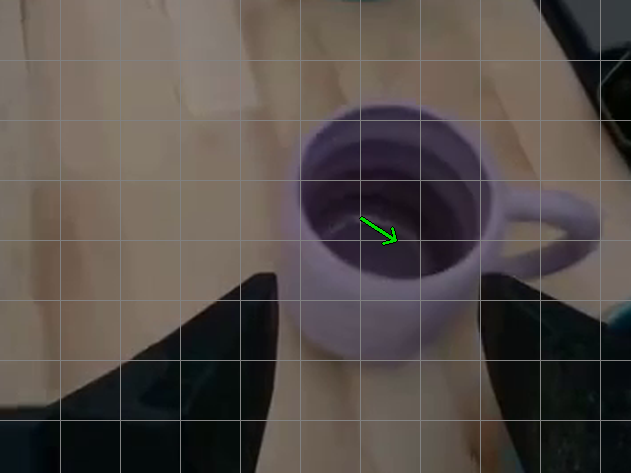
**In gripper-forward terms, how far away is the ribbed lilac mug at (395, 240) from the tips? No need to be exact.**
0.17 metres

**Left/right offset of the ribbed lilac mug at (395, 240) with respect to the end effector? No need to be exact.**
right by 0.02 metres

